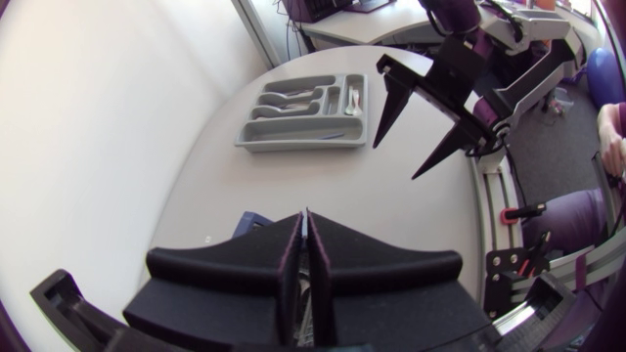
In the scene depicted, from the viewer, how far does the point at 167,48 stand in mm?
657

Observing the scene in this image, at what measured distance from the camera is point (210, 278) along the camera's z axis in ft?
0.126

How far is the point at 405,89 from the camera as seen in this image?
0.674 feet

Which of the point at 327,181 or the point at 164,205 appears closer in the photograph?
the point at 327,181

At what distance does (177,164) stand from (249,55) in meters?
0.763

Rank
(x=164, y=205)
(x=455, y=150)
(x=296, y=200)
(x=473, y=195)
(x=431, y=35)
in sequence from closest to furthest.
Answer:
(x=455, y=150) → (x=473, y=195) → (x=296, y=200) → (x=164, y=205) → (x=431, y=35)

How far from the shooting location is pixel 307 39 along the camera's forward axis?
137.1 centimetres

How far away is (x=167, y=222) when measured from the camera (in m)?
0.604

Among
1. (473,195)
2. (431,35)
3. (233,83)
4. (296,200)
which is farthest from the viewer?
(431,35)

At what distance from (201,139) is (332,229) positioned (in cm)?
83.7

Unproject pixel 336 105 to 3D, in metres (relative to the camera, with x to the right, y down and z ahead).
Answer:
(0.095, -0.156, 0.618)

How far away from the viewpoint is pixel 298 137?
0.608m

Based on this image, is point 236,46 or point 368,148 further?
point 236,46

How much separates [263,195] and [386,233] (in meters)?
0.303

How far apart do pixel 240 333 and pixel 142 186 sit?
0.767m

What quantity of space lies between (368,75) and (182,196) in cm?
73.2

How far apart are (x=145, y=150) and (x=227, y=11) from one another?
84.1 centimetres

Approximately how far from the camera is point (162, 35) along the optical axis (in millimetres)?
624

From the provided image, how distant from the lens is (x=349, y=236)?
0.226 feet

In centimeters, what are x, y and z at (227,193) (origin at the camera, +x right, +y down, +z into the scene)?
(-21.1, 9.3, 58.4)

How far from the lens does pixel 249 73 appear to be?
3.798ft

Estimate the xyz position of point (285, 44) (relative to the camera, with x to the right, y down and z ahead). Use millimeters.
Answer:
(-127, -777, 1354)

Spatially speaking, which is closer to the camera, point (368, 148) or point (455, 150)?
point (455, 150)
